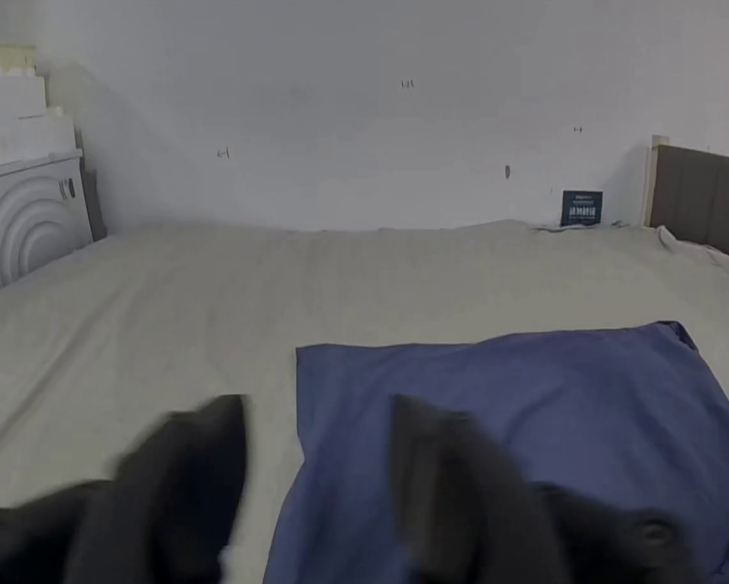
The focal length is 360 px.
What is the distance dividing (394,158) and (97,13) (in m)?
1.351

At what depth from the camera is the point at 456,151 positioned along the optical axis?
43.78 inches

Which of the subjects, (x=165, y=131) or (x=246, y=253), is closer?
(x=246, y=253)

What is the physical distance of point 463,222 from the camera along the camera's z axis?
121.3 cm

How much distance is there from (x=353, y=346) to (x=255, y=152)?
884mm

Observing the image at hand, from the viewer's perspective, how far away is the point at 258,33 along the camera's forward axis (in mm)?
948

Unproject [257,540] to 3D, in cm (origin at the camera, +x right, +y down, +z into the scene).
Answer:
(-8.6, 22.7, 27.1)

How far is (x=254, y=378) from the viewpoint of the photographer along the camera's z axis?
47.3 cm

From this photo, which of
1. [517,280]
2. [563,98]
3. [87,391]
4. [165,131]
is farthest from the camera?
[165,131]

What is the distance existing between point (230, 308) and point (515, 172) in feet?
3.313

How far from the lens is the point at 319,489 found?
32.8cm

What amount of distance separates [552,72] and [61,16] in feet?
6.575

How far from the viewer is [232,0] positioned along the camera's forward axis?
888mm

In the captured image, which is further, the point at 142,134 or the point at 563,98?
the point at 142,134

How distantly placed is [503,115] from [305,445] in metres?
1.132

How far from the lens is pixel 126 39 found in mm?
928

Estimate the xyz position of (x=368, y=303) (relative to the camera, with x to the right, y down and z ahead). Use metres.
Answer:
(0.008, 0.021, 0.676)

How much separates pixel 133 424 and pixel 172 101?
1.164 m

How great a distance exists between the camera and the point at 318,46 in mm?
971

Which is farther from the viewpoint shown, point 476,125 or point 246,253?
point 476,125

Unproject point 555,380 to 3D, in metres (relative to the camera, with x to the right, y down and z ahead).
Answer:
(0.265, 0.128, 0.457)

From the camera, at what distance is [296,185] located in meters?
1.178

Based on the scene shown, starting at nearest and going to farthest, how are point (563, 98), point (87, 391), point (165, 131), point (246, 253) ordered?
1. point (87, 391)
2. point (246, 253)
3. point (563, 98)
4. point (165, 131)
